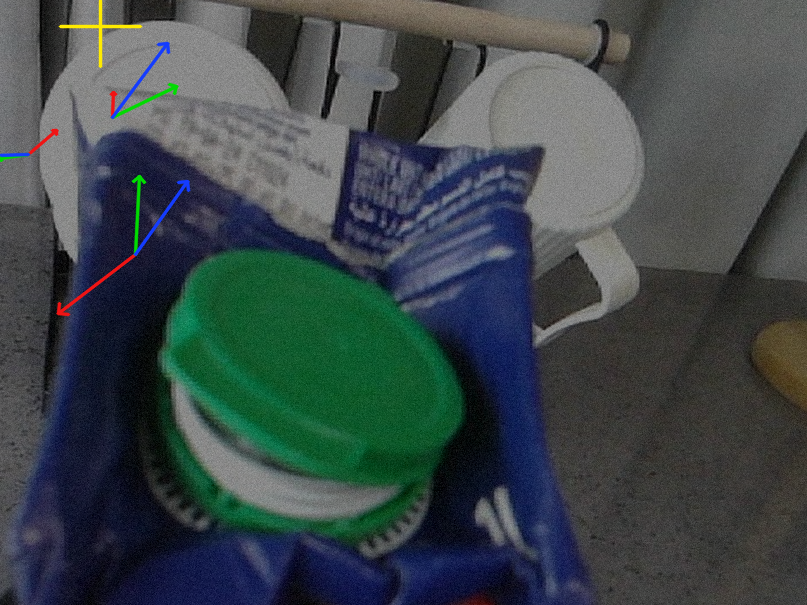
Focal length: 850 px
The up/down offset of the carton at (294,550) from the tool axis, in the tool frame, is 1.3 inches up.
